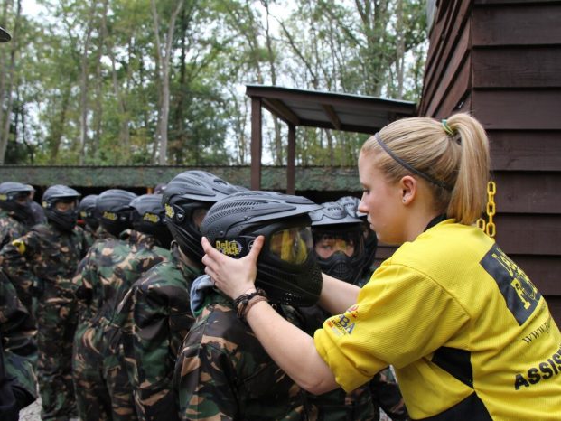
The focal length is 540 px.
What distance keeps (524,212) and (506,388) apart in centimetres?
216

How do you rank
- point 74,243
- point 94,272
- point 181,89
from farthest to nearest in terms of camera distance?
point 181,89 > point 74,243 > point 94,272

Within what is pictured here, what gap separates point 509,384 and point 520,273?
0.42 m

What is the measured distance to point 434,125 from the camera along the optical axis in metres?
2.04

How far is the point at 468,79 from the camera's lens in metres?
3.80

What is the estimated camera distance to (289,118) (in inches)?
328

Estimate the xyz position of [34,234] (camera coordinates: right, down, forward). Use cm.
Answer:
(-347, 34, 759)

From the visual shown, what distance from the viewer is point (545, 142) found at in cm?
363

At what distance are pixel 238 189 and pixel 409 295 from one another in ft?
7.44

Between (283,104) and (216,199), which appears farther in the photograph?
(283,104)

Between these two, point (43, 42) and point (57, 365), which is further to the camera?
point (43, 42)

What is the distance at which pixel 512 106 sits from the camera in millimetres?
3669

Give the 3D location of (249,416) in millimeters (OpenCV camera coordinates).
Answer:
(-139, 929, 2445)

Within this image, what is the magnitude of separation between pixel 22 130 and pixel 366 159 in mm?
45514

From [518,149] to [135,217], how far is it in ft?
12.0

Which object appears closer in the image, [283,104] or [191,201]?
[191,201]

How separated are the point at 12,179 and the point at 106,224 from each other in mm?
9633

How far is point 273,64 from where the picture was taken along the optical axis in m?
31.6

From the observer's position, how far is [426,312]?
5.67 ft

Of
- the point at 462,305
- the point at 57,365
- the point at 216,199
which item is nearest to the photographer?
the point at 462,305

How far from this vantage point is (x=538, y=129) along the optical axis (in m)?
3.63

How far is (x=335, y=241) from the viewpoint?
160 inches

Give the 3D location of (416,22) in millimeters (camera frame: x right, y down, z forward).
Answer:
(6243, -8683, 25067)
